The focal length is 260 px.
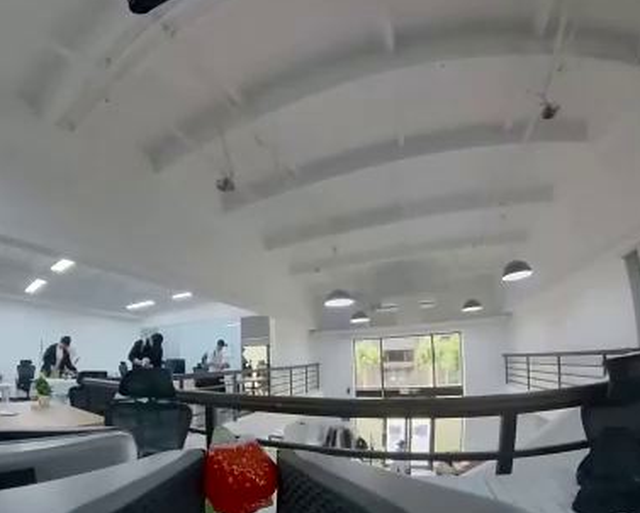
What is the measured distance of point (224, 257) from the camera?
13.545ft

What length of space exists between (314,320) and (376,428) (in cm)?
344.2

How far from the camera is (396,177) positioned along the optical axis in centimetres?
407.1

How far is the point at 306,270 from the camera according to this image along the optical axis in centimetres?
617.1

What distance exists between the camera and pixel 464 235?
17.853 feet

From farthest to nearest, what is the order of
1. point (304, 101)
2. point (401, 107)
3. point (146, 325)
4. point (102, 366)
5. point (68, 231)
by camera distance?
point (146, 325)
point (102, 366)
point (401, 107)
point (304, 101)
point (68, 231)

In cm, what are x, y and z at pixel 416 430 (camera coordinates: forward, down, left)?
(588.4, 432.6, -282.7)

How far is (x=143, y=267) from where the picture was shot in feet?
8.103

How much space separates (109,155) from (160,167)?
2.029 ft

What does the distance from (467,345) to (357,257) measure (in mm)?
3528

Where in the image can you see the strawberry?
[243,481]

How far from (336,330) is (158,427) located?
19.805ft

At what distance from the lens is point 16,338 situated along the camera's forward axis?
3.006 metres

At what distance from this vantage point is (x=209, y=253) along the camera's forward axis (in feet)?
12.277

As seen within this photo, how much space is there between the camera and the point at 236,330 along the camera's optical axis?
548.7cm

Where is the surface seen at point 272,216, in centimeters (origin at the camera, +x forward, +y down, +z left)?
(466.4, -73.3, 82.8)

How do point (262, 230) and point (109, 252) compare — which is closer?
point (109, 252)

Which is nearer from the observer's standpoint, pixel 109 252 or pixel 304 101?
pixel 109 252
